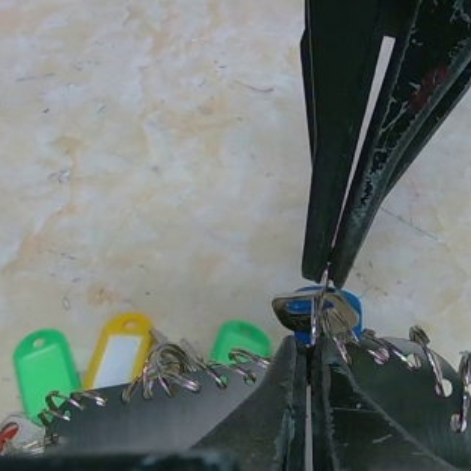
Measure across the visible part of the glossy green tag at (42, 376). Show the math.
Real size: about 2.3 cm
Endpoints: (18, 383), (75, 367)
Size in pixels = sqrt((75 - 18)^2 + (383 - 367)^2) = 59 px
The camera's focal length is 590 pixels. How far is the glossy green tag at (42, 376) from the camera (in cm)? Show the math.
Depth = focal length * real size / size in pixels = 590 * 2.3 / 59 = 23.0 cm
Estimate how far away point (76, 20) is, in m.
0.41
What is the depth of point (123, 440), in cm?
17.8
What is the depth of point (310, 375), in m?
0.12
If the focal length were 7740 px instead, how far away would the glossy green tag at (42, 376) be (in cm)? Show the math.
Depth = focal length * real size / size in pixels = 7740 * 2.3 / 59 = 301.7 cm
